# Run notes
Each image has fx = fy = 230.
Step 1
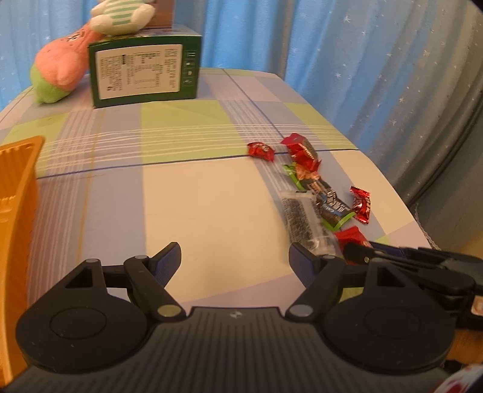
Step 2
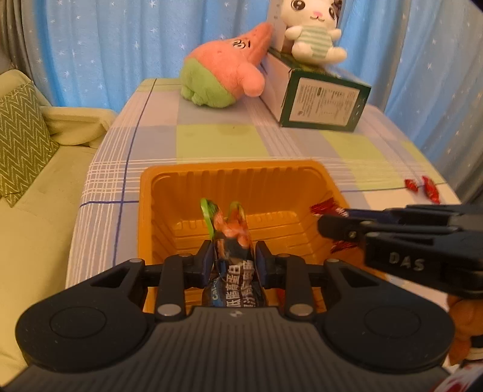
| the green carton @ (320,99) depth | 16 inches. |
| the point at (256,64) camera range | 18 inches. |
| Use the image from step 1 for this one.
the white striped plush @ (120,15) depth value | 10 inches. |
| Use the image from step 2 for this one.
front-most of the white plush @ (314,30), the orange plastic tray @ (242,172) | The orange plastic tray. |
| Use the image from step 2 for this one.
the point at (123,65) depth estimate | 29 inches. |
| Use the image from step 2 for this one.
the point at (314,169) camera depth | 10 inches. |
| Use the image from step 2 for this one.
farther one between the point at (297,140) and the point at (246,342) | The point at (297,140). |
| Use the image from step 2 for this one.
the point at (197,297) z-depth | 8 inches. |
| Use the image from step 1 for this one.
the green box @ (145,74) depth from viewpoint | 13 inches. |
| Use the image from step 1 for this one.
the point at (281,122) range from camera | 16 inches. |
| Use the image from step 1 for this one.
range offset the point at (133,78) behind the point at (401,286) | 11 inches. |
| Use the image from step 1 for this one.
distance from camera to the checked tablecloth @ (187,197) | 10 inches. |
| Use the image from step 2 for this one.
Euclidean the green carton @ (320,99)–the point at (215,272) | 16 inches. |
